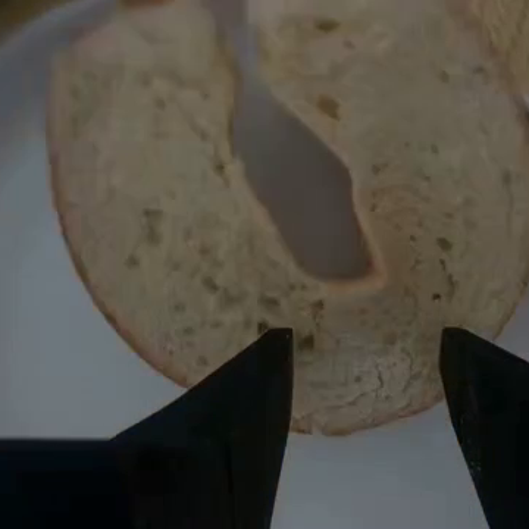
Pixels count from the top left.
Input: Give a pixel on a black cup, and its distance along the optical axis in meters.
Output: Can't see any black cup
